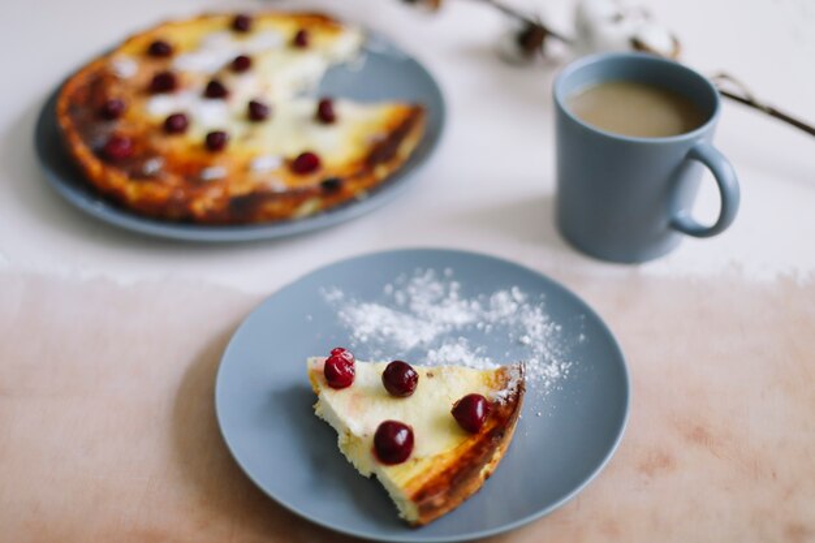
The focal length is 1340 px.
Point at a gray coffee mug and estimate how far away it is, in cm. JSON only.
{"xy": [632, 168], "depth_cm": 71.2}
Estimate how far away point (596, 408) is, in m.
0.651
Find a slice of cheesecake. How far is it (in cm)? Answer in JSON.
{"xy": [432, 431], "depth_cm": 62.8}
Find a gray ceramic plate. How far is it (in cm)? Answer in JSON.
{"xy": [336, 81], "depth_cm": 87.1}
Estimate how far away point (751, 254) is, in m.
0.760
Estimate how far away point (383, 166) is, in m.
0.788
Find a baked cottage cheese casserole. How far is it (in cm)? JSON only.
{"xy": [232, 120], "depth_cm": 81.6}
